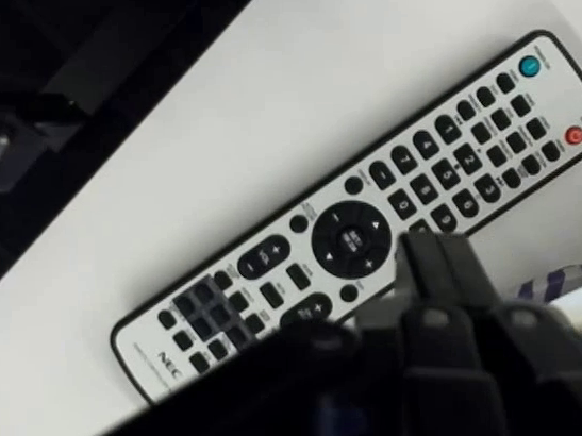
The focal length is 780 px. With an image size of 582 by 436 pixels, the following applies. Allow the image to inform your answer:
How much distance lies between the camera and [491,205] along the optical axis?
0.31 meters

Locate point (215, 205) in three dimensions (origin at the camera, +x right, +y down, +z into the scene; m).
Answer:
(-0.030, -0.005, 0.310)

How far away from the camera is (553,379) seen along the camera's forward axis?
105 mm

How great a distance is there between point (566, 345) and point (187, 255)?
20.9 cm

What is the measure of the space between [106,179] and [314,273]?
3.54 inches

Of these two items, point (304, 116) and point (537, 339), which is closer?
point (537, 339)

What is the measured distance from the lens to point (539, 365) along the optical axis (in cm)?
11.3

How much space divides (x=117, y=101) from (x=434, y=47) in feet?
2.21

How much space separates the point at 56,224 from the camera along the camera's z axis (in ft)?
1.02

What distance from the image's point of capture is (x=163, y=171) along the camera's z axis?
0.31m

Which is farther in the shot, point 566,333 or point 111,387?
point 111,387

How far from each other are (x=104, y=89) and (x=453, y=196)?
0.68 meters

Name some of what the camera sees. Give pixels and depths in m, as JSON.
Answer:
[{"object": "teal button", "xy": [529, 66], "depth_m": 0.296}, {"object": "red button", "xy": [574, 136], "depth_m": 0.300}, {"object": "slim oblong silver-faced remote control", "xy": [358, 223], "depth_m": 0.305}]

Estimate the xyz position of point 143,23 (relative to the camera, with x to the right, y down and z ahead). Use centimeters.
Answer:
(-17.0, -22.4, 89.3)

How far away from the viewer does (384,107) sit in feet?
1.00

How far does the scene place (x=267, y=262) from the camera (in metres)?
0.31

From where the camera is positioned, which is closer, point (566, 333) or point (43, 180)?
point (566, 333)

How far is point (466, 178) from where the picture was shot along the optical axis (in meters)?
0.30
